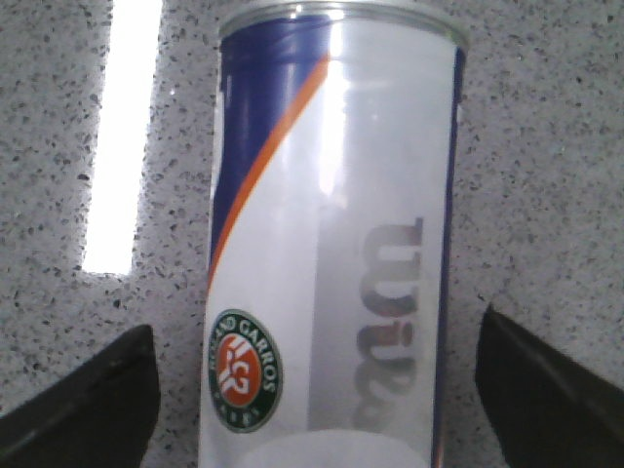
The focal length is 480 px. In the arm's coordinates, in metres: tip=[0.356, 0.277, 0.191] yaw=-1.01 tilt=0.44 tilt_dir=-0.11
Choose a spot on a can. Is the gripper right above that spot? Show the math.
Can: pixel (331, 194)
Spot straight below the gripper: (321, 354)
Offset right in the image: about -0.003 m
Offset up in the image: about 0.038 m
Image right, in the arm's axes = (cos(yaw), sin(yaw)) = (cos(-1.01), sin(-1.01)) = (0.532, -0.847)
Image up, in the arm's axes = (-sin(yaw), cos(yaw)) = (0.847, 0.532)
Move = offset right * image right + offset up * image up = -0.003 * (0.532, -0.847) + 0.038 * (0.847, 0.532) = (0.031, 0.023) m
Goal = tip + move = (0.356, 0.277) + (0.031, 0.023) = (0.387, 0.300) m
Length of the move = sqrt(0.031^2 + 0.023^2) = 0.039 m
Lined up (within 0.02 m)? 0.039 >= 0.02, so no
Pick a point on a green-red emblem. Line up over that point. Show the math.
Green-red emblem: pixel (245, 370)
Spot straight below the gripper: (321, 354)
Offset right in the image: about -0.020 m
Offset up in the image: about 0.002 m
Image right, in the arm's axes = (cos(yaw), sin(yaw)) = (cos(-1.01), sin(-1.01)) = (0.532, -0.847)
Image up, in the arm's axes = (-sin(yaw), cos(yaw)) = (0.847, 0.532)
Move = offset right * image right + offset up * image up = -0.020 * (0.532, -0.847) + 0.002 * (0.847, 0.532) = (-0.009, 0.018) m
Goal = tip + move = (0.356, 0.277) + (-0.009, 0.018) = (0.347, 0.295) m
Length of the move = sqrt((-0.009)^2 + 0.018^2) = 0.02012 m
Already lined up (within 0.02 m)? 0.02012 >= 0.02, so no
